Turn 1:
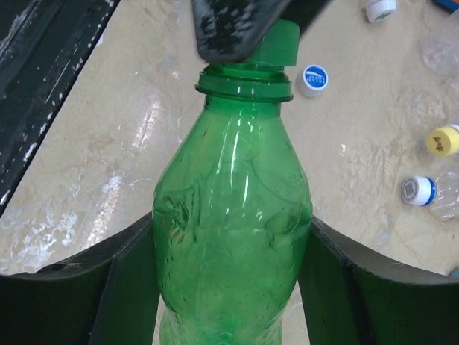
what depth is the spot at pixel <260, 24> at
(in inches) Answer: About 2.8 inches.
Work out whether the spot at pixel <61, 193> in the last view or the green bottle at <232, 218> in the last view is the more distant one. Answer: The spot at pixel <61, 193> in the last view.
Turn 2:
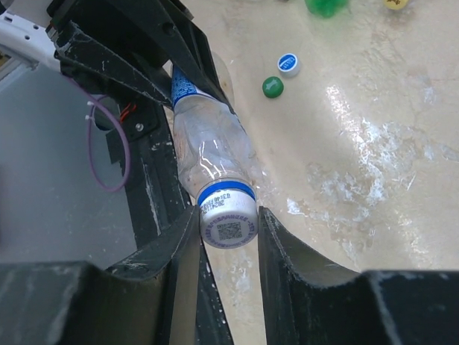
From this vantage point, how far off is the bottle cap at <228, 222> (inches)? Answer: About 5.3 inches.
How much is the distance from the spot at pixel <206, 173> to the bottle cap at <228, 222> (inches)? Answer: About 1.2 inches.
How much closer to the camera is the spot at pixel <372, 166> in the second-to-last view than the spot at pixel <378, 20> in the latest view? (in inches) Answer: 2.9 inches.
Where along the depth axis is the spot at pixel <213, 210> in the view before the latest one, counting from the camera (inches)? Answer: About 3.6 inches.
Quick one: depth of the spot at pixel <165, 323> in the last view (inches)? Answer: About 2.5 inches.
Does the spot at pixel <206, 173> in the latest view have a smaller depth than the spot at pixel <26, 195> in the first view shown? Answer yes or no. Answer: Yes.
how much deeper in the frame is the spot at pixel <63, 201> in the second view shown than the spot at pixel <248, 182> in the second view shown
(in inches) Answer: About 16.1 inches.
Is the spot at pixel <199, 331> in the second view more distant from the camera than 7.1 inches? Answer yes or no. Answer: Yes.
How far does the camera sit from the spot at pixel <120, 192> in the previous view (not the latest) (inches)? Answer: About 10.5 inches.
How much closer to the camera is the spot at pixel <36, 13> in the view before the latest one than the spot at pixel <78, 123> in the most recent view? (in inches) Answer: 12.3 inches.
